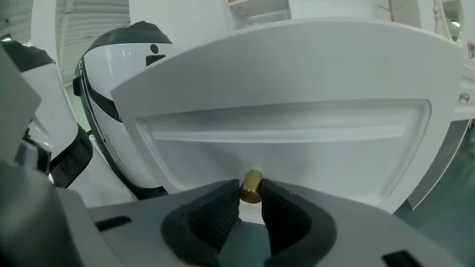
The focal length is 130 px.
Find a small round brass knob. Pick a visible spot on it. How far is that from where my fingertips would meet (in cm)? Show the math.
Where the fingertips would meet: pixel (243, 179), depth ≈ 10.7 cm
Small round brass knob: pixel (251, 184), depth ≈ 8.9 cm
Forward = object depth - fingertip depth = 8.9 - 10.7 = -1.8 cm
Right of the fingertips ≈ 0.7 cm
Down from the fingertips ≈ -0.4 cm
Straight-line distance = sqrt(forward^2 + right^2 + down^2) = sqrt((-1.8)^2 + 0.7^2 + (-0.4)^2) = 2.0 cm
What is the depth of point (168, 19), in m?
0.755
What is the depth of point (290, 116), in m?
0.079
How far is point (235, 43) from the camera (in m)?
0.061
